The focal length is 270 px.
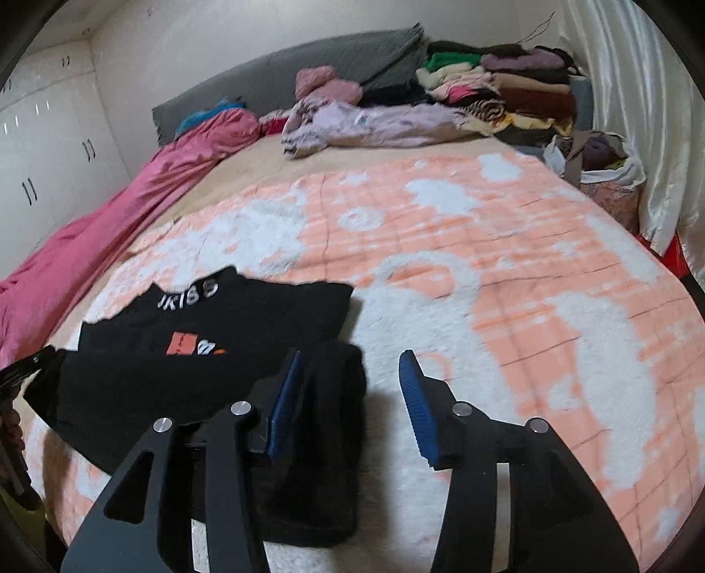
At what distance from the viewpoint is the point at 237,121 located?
1.23 m

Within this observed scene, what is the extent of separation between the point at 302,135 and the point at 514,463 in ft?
2.92

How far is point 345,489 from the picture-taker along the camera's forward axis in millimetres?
106

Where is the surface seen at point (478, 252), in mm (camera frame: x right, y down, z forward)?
(130, -38, 253)

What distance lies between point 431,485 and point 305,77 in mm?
1811

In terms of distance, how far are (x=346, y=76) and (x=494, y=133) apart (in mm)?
1029

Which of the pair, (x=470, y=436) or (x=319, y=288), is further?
(x=319, y=288)

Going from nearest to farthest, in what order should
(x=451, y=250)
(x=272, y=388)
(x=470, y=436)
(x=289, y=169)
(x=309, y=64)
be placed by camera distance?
(x=470, y=436), (x=272, y=388), (x=451, y=250), (x=289, y=169), (x=309, y=64)

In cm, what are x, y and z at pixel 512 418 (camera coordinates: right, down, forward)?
(9.9, 7.8, 13.1)

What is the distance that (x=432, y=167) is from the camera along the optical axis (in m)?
0.46

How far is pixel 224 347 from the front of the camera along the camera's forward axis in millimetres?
209

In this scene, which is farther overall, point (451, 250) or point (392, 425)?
point (451, 250)

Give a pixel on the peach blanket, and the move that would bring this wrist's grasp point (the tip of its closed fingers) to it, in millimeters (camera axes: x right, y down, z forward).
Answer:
[507,273], offset (146, -52, 94)

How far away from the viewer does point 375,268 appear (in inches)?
10.41

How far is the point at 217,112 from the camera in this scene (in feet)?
4.53

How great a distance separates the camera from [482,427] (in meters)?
0.07

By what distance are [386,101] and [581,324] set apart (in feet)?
5.46

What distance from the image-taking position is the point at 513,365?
157 millimetres
